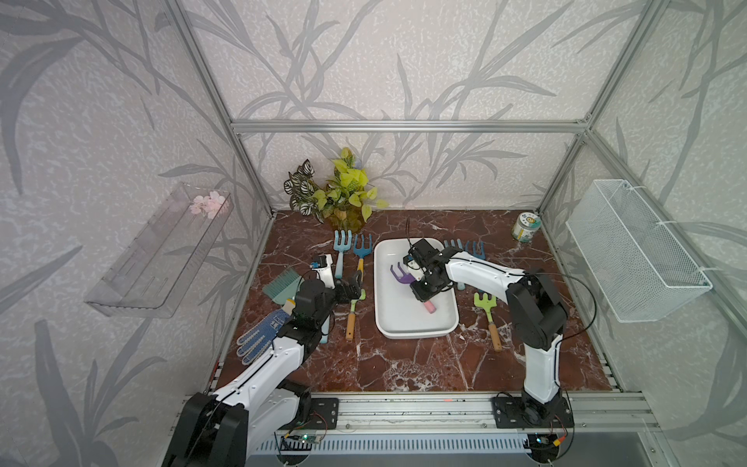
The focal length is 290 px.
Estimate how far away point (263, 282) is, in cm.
100.5
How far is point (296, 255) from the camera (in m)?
1.087
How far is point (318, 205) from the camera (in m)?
0.948
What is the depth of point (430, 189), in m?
1.203
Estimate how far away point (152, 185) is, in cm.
67.9
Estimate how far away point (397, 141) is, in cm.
103.2
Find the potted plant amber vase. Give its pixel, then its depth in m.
(343, 200), 1.022 m
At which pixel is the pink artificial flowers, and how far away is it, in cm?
(210, 205), 78.1 cm
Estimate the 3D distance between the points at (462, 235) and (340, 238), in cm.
48.4
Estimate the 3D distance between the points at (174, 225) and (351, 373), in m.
0.619
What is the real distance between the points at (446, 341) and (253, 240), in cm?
84.1
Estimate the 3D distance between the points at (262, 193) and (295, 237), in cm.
24.5
